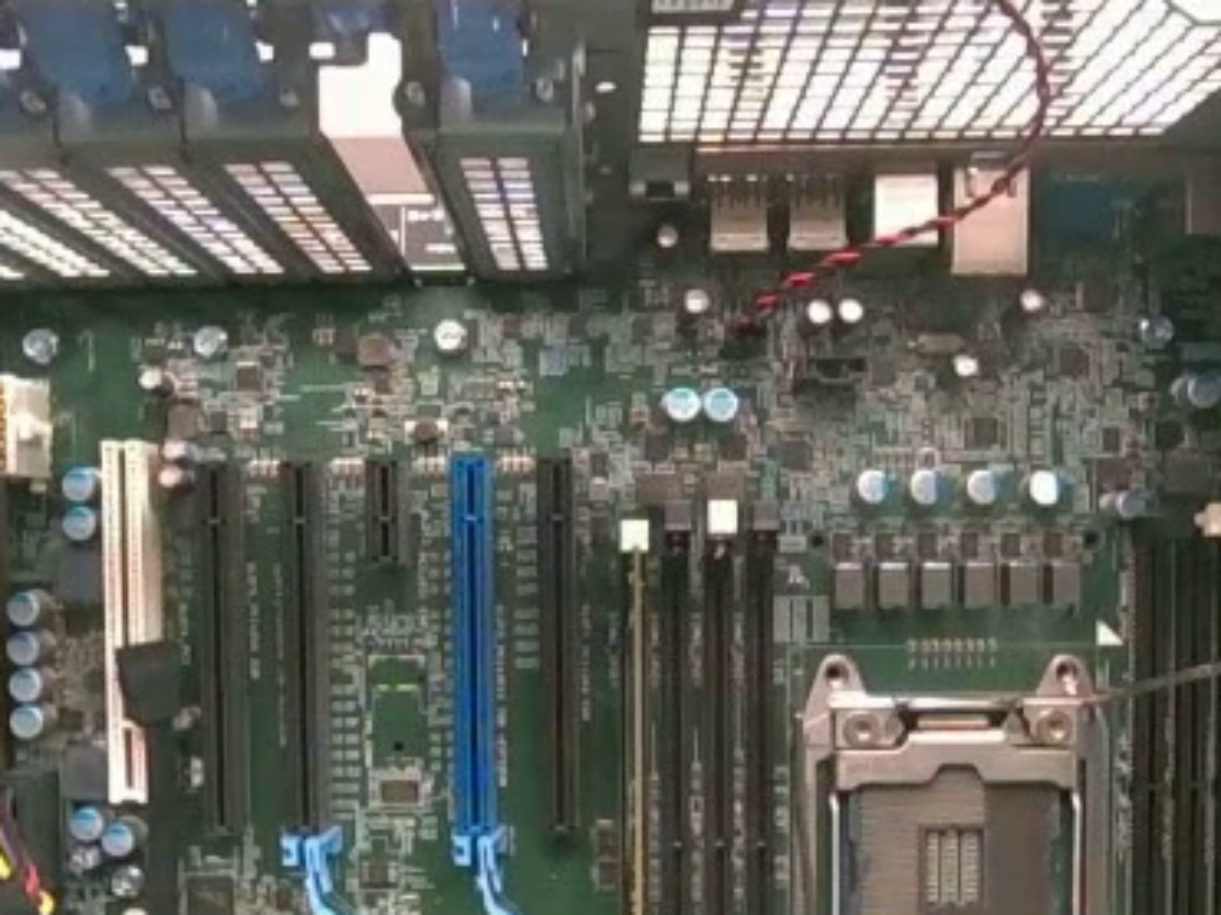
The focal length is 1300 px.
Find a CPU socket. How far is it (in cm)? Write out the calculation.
Pixel: (949, 896)
Edge pixels: (793, 864), (1102, 860)
Size in the image = √((1102 - 793)² + (864 - 860)²) = 309 px
Physical size ≈ 7.6 cm
Depth = focal length × physical size / size in the image = 1300 × 7.6 / 309 = 32.0 cm
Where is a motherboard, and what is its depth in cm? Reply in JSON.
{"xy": [643, 627], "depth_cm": 31.4}
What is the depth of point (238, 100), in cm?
20.5
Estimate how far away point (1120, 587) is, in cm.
31.6
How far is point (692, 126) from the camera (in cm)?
26.7
